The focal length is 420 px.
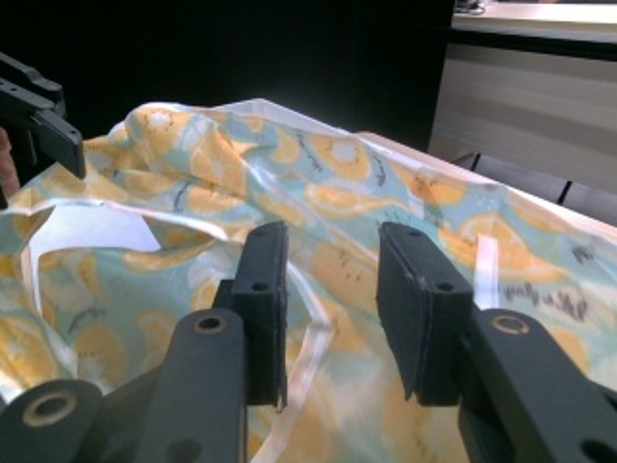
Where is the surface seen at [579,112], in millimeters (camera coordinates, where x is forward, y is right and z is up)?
(1328, 847, 372)

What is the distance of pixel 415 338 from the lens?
8.0cm

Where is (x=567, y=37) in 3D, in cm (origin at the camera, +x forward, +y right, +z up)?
(100.7, 61.6, 46.1)

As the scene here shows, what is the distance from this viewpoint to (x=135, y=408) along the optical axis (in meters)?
0.064

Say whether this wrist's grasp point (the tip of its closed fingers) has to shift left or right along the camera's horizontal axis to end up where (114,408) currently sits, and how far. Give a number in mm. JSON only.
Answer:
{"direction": "left", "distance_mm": 35}

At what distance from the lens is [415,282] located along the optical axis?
0.080 metres

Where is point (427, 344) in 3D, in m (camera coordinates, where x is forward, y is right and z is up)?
(0.076, 0.021, -0.020)

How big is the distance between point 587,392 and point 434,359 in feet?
0.084

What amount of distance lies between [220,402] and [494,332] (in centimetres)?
4.4

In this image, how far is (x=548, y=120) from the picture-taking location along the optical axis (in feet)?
4.593

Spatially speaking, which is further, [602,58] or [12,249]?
[602,58]

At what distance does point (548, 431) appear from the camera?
50 millimetres

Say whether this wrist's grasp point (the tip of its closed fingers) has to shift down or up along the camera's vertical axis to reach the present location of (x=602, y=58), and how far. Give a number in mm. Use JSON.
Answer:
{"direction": "up", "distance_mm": 403}

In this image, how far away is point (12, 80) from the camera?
0.797ft

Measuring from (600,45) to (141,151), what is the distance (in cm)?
110.7

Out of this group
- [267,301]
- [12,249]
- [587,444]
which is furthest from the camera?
[12,249]

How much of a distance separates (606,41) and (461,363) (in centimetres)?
118.7

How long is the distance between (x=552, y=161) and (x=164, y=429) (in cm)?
165.8

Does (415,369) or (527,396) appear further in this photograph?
(415,369)

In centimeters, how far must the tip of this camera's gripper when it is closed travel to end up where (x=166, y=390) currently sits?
6.3

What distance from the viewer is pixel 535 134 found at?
1.450 metres

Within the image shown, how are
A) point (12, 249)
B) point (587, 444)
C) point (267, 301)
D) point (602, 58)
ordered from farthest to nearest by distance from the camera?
point (602, 58) > point (12, 249) > point (267, 301) > point (587, 444)

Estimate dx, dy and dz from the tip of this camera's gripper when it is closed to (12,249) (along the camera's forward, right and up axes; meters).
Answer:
(0.097, -0.158, -0.003)

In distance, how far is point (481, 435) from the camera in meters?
0.068

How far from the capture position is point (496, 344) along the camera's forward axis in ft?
0.213

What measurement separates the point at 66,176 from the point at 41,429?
217 millimetres

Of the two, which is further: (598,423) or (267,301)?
(267,301)
